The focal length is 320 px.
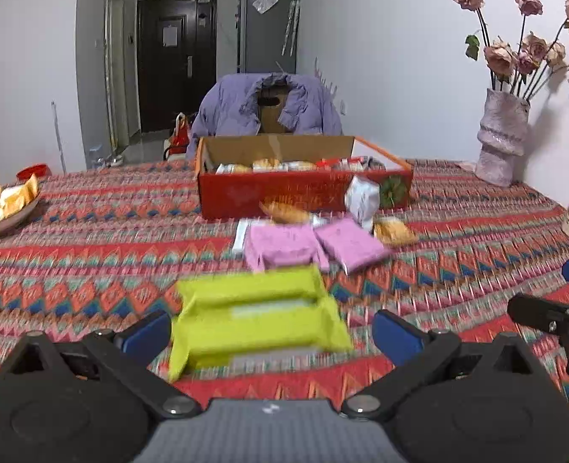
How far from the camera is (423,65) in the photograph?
1.083 metres

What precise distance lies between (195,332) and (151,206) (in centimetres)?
29.8

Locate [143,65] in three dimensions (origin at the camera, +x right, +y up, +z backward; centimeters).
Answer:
(-205.3, 244.5, -385.3)

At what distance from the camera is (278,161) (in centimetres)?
61.9

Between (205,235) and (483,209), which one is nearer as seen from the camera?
(205,235)

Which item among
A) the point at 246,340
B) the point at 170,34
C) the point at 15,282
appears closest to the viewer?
the point at 246,340

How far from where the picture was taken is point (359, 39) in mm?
1560

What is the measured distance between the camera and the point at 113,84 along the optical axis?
315.1cm

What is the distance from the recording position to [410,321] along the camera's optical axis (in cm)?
27.7

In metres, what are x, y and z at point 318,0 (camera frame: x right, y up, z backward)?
(0.284, 1.831, -2.016)

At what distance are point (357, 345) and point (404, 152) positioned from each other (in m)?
1.260

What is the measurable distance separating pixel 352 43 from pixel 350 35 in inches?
2.77

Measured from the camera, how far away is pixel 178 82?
412.8 cm

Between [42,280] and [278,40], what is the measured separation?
303.2cm

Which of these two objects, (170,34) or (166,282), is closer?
(166,282)

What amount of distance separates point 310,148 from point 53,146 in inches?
105.21

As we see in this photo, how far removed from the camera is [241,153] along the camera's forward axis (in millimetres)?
619

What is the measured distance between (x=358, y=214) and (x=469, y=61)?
0.892 metres

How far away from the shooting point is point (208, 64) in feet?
13.457

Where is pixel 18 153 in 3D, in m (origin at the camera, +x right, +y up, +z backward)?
(-2.455, 0.739, -2.095)

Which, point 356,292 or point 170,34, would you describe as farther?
point 170,34

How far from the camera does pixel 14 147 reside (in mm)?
2055

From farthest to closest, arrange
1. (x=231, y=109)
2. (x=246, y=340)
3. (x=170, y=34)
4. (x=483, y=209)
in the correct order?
(x=170, y=34) → (x=231, y=109) → (x=483, y=209) → (x=246, y=340)
